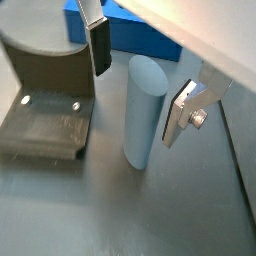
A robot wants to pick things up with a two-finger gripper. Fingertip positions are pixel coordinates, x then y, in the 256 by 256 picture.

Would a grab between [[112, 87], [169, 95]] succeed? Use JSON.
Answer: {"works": true}

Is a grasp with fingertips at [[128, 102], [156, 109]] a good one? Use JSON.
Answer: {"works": false, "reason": "too_narrow"}

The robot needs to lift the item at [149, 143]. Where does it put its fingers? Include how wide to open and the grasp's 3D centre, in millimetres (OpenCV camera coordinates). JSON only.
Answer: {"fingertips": [[114, 98], [171, 114]], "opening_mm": 59, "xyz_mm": [18, -16, 157]}

